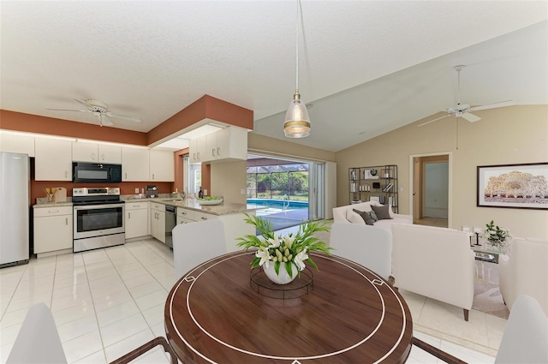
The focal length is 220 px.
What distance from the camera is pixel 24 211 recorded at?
3.33m

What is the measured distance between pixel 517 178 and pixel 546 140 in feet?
3.08

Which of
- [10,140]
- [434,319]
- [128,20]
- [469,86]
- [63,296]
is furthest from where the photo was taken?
[469,86]

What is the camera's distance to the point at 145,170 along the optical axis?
4.93 meters

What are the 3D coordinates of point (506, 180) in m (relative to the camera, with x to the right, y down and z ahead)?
(5.50, -0.04, 5.10)

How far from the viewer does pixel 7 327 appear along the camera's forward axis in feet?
6.29

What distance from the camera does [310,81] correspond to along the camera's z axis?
2586mm

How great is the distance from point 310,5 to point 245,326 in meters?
1.95

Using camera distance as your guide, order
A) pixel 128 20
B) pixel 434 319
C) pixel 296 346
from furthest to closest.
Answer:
1. pixel 434 319
2. pixel 128 20
3. pixel 296 346

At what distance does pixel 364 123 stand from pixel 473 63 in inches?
101

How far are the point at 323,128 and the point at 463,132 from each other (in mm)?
3678

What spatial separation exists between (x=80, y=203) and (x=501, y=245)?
6.63 metres

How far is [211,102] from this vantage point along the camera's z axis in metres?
2.92

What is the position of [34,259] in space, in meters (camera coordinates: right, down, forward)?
(-3.93, 1.26, 3.54)

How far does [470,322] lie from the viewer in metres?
1.98

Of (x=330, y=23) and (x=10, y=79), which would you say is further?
(x=10, y=79)

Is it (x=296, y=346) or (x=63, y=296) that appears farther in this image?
(x=63, y=296)

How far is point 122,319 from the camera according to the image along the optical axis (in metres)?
2.05

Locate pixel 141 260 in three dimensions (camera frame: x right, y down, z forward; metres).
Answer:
(-2.15, 1.28, 3.51)

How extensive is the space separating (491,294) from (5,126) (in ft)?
22.9

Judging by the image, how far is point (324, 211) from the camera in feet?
24.8

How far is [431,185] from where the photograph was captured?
856cm

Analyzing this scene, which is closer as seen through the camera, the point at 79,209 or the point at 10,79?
the point at 10,79
